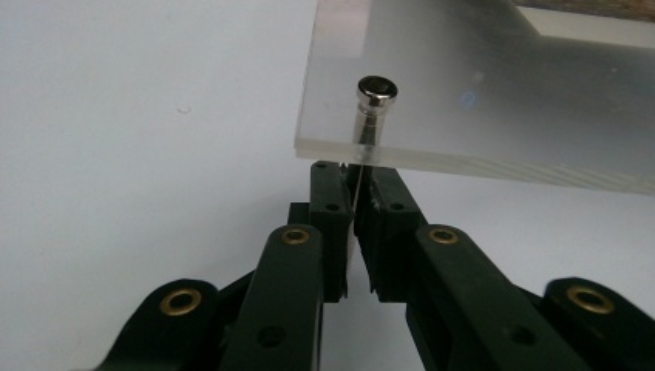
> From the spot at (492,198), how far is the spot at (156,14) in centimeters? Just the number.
19.3
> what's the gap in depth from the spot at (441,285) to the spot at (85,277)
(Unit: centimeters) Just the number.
4.5
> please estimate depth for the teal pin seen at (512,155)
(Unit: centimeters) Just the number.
Not found
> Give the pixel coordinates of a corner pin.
(376,108)
